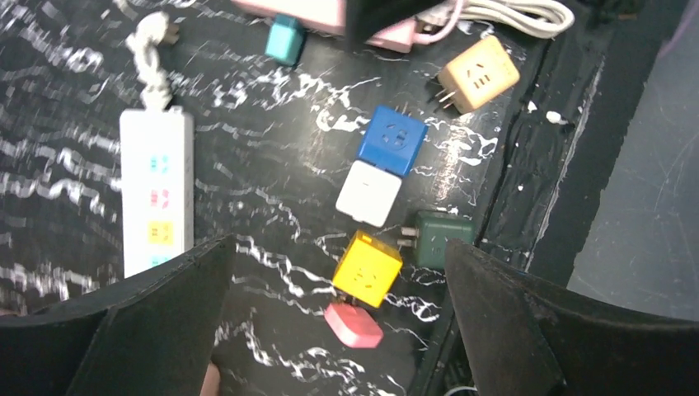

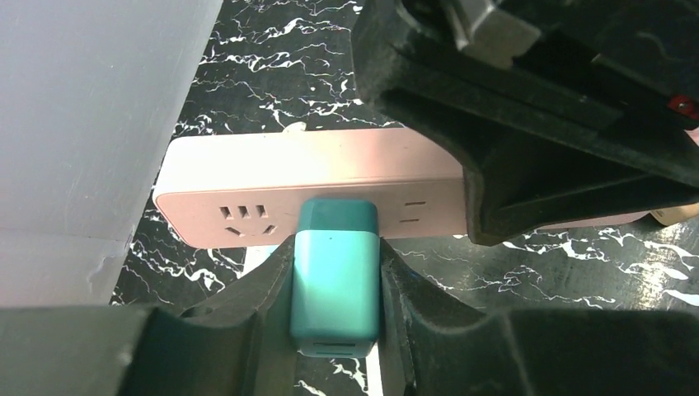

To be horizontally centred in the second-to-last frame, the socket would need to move left.
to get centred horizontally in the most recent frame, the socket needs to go right.
